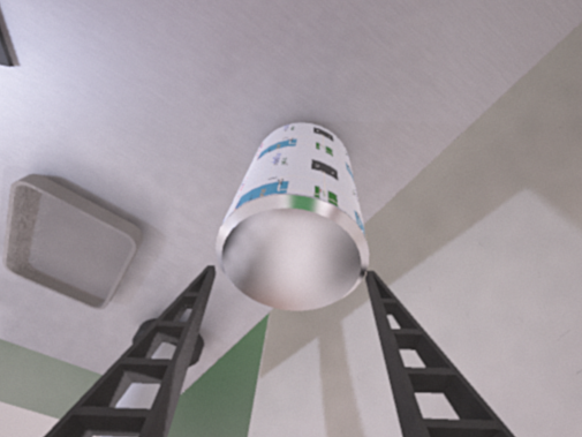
- what depth is pixel (122, 29) at
Give it in inches. Roughly is fine.
= 7
- If I drew a straight line from the tray @ (67, 242) to pixel (78, 13), how long would it be in inches? Roughly is fine.
= 8
- How far does the camera sit from the can @ (295, 223) in inches? Roughly is fine.
= 5
- closer one? pixel (385, 70) / the tray @ (67, 242)
= pixel (385, 70)
- Work out how far pixel (92, 368) is from the camera's viewpoint. Give it in inches. Roughly is fine.
= 18
